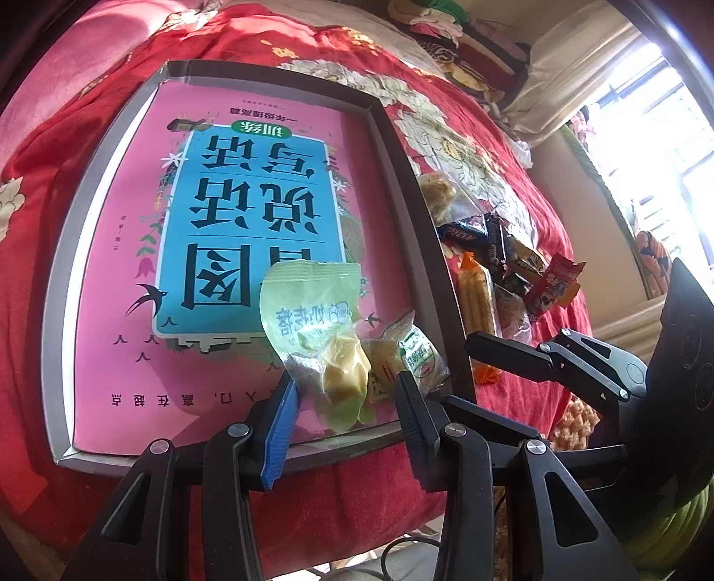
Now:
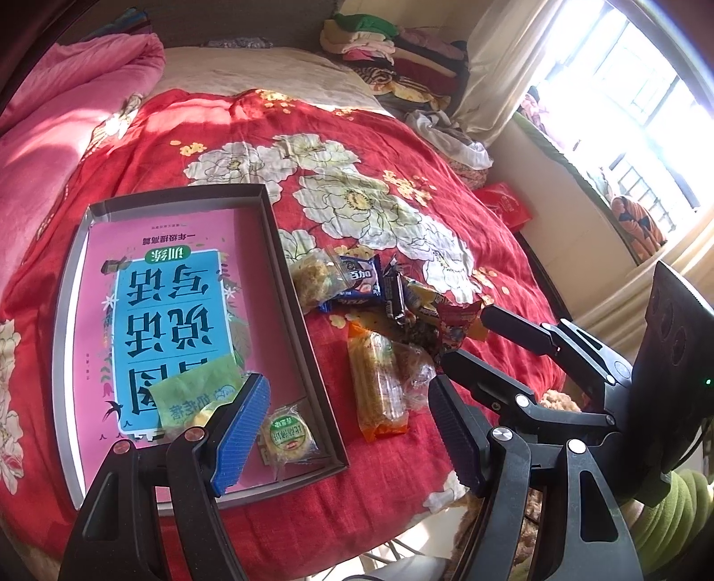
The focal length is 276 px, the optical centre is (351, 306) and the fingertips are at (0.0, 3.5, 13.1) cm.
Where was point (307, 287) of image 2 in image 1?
[435, 202]
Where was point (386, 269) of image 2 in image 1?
[486, 216]
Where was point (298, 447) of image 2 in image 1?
[430, 372]
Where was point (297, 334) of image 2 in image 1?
[419, 249]
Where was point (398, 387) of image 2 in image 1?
[500, 331]
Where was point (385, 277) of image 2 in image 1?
[489, 222]
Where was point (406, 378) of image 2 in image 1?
[506, 325]
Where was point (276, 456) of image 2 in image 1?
[414, 381]
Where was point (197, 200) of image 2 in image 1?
[301, 91]
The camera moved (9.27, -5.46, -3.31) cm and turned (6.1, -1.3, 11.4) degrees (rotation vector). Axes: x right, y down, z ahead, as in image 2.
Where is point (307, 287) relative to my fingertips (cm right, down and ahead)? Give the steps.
In image 1: (435, 202)
Lens distortion: small
Corrected for the turn = (435, 202) rotated by (-6.1, 1.3, -11.4) degrees = (420, 219)
Disparity in x = 420 - 307 = 113 px
Pixels from centre = 420 - 351 = 69 px
Depth = (focal length * move right - pixels from centre * move ahead) / disparity = (276 * 9.27 - 69 * (-3.31)) / 113 = (2558.52 - (-228.39)) / 113 = 2786.91 / 113 = 24.7 cm
Right of the camera = (x - centre x) * depth / focal length = (307 - 351) * 24.7 / 276 = -3.9 cm
Down from the camera = (y - centre y) * depth / focal length = (287 - 306) * 24.7 / 276 = -1.7 cm
From the fingertips = (right, down, depth) - fingertips = (-3.9, -1.7, 24.7) - (0.0, 3.5, 13.1) = (-3.9, -5.2, 11.6) cm
Would the fingertips close on that exact spot? no
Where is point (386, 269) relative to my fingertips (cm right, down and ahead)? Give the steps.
In image 1: (486, 216)
Lens distortion: too large to triangulate
Estimated depth: about 29.3 cm
Right of the camera = (x - centre x) * depth / focal length = (386 - 351) * 29.3 / 276 = 3.7 cm
Down from the camera = (y - centre y) * depth / focal length = (269 - 306) * 29.3 / 276 = -3.9 cm
From the fingertips = (right, down, depth) - fingertips = (3.7, -3.9, 29.3) - (0.0, 3.5, 13.1) = (3.7, -7.4, 16.2) cm
Would the fingertips close on that exact spot? no
